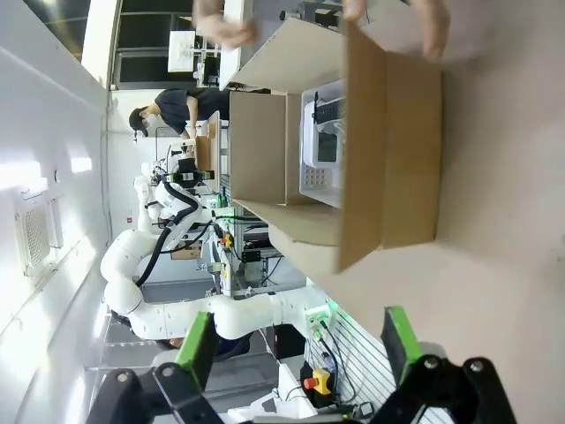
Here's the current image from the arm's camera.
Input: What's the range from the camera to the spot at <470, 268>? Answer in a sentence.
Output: The spot at <470, 268> sits 36.2 cm from the camera.
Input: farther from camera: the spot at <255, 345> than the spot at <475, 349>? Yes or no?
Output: yes
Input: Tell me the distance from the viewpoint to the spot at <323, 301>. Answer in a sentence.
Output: The camera sees the spot at <323, 301> at a depth of 100.6 cm.
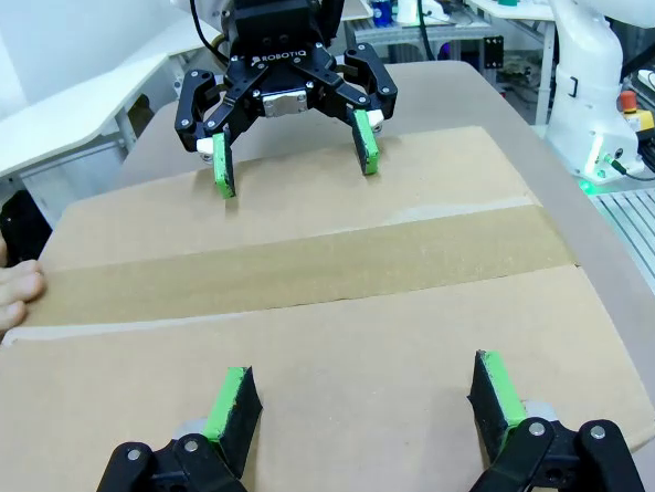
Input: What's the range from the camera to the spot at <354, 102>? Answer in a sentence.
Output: The spot at <354, 102> sits 25.4 cm from the camera.
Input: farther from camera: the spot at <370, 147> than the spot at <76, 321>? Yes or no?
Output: yes
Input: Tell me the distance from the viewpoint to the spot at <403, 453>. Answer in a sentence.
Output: The camera sees the spot at <403, 453> at a depth of 12.1 cm.
